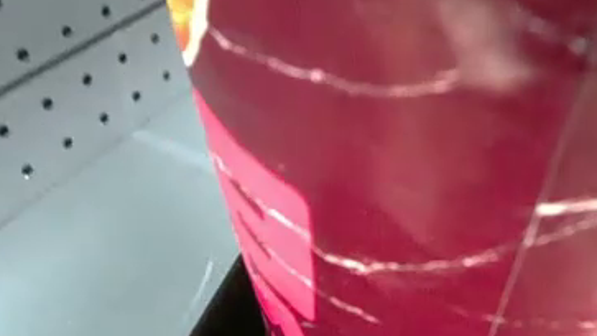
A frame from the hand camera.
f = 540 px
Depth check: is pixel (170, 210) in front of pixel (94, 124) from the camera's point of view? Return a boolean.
True
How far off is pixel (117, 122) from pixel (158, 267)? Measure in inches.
4.2 inches.
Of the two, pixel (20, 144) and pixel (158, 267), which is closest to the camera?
Pixel (158, 267).
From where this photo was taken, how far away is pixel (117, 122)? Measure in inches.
12.4 inches.
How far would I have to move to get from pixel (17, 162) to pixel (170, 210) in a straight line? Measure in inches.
3.1 inches.
